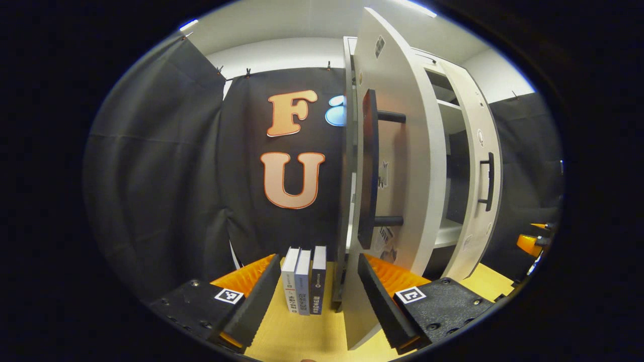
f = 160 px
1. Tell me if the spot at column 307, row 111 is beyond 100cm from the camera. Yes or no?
No
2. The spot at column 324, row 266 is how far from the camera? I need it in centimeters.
About 36.0cm from the camera.
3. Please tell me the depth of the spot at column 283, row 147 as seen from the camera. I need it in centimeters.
Depth: 78.3cm.
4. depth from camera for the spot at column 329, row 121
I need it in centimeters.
About 78.2cm.
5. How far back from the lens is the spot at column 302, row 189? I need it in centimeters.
Maybe 78.4cm.
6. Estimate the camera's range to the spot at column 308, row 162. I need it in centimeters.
Depth: 77.8cm.
